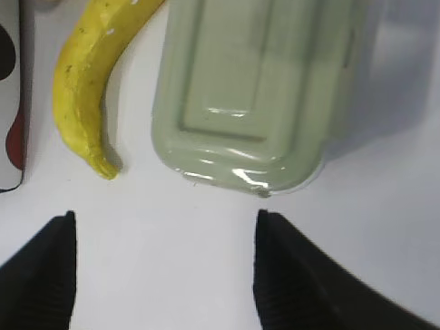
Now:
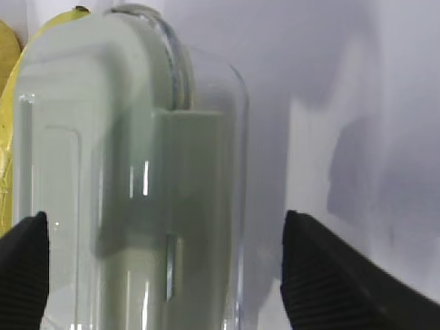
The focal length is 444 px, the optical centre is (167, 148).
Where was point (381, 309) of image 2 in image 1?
on the gripper
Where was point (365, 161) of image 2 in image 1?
[438, 18]
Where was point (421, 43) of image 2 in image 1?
out of view
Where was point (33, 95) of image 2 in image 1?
out of view
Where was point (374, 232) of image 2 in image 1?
[439, 57]
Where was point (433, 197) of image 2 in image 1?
out of view
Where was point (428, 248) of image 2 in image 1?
out of view
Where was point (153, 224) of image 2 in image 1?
[346, 21]
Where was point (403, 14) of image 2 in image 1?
out of view
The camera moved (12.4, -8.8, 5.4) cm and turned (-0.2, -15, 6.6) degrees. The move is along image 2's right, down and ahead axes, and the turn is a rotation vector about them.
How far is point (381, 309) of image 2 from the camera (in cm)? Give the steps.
In image 1: it moves with the camera, so can't triangulate
Depth by eye ≈ 7.4 cm
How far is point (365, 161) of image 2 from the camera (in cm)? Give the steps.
In image 1: (438, 18)
Lens distortion: small
Without the rotation = (438, 18) rotated by (0.2, 15, -6.6) degrees = (610, -59)
Parallax in x = 610 − 365 = 245 px
Pixels from centre = 610 − 167 = 443 px
Depth = (focal length × move right − pixels from centre × move ahead) / parallax = (444 × 12.4 − 443 × 5.4) / 245 = (5505.6 − 2392.2) / 245 = 3113.4 / 245 = 12.7 cm
